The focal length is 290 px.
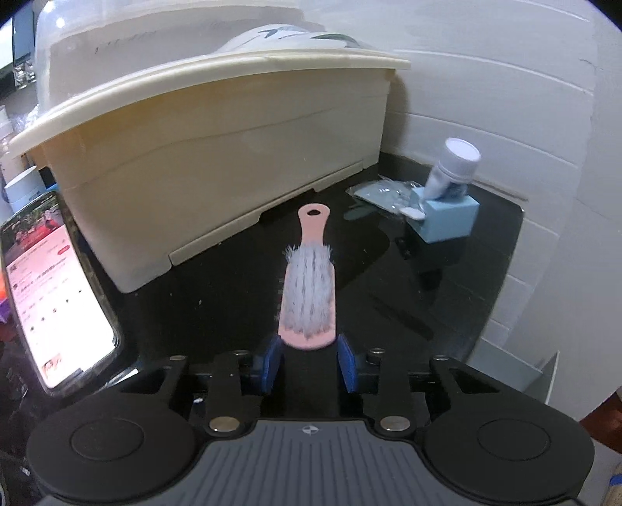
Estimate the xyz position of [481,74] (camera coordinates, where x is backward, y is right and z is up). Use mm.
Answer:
(-252, 212, 244)

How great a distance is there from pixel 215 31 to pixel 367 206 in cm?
26.9

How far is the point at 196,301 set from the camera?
19.9 cm

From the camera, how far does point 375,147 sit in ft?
1.19

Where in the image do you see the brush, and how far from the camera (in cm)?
[309,288], 19.2 cm

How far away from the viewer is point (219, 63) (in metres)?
0.14

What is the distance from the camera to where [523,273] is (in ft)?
1.15

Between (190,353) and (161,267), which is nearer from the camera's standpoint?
(190,353)

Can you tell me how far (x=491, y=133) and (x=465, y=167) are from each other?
0.590 ft

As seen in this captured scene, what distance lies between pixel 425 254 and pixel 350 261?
2.64 inches

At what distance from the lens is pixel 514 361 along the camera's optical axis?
413mm

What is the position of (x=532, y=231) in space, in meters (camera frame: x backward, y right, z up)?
(-0.313, 0.305, 0.053)

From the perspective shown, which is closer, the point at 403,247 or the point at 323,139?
the point at 403,247

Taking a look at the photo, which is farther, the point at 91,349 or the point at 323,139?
the point at 323,139

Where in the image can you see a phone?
[58,296]

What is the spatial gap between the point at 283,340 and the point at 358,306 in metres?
0.06

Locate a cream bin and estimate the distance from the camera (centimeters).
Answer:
(218, 156), 20.1 centimeters

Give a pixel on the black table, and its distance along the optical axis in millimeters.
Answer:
(218, 304), 197 millimeters

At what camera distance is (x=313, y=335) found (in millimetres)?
171

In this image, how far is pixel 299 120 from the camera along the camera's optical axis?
0.782 feet

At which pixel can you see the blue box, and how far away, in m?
[447,218], 0.232 m

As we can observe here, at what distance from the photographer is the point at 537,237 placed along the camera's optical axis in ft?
1.02
